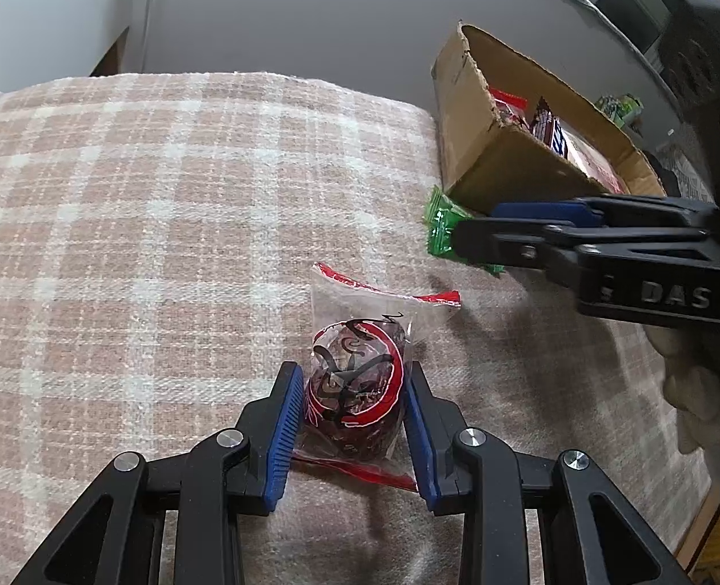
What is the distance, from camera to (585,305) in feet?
0.282

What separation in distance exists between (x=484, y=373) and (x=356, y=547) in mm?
95

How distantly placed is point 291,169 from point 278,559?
16.8 centimetres

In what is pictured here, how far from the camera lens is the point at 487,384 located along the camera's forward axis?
15.2 centimetres

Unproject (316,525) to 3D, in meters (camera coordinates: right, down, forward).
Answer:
(-0.014, 0.080, 0.101)

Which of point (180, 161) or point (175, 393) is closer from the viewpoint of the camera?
point (175, 393)

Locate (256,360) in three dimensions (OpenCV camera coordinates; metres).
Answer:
(-0.037, 0.025, 0.122)

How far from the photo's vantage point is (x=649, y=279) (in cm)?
6.9

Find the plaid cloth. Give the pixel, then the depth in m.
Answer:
(128,243), 0.120 m

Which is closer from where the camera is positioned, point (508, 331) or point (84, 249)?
point (84, 249)

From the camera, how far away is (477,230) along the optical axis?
0.434ft

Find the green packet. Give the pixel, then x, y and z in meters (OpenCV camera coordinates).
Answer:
[441,227], at (0.042, -0.034, 0.176)

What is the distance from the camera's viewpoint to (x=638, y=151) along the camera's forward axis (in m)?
0.279

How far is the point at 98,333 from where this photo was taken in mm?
102

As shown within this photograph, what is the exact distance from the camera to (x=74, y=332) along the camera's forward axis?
0.098 meters

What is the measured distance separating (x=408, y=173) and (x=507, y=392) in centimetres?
13.2

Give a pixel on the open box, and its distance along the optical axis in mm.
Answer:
(478,141), 162 mm

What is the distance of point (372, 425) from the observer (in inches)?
3.79

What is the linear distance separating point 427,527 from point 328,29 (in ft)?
2.240

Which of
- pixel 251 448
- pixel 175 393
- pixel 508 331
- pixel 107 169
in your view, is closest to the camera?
pixel 251 448
